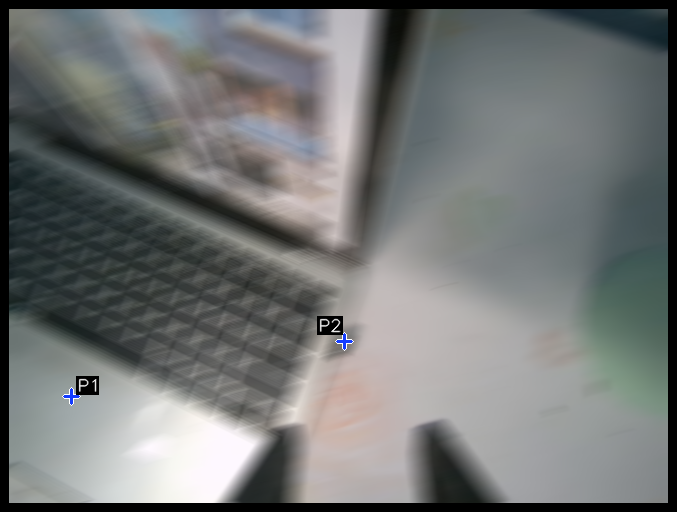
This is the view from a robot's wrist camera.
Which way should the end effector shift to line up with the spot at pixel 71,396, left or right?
left
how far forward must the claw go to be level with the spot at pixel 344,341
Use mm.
96
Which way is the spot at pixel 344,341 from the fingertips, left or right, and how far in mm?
left by 5
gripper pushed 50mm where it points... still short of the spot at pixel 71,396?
Yes.
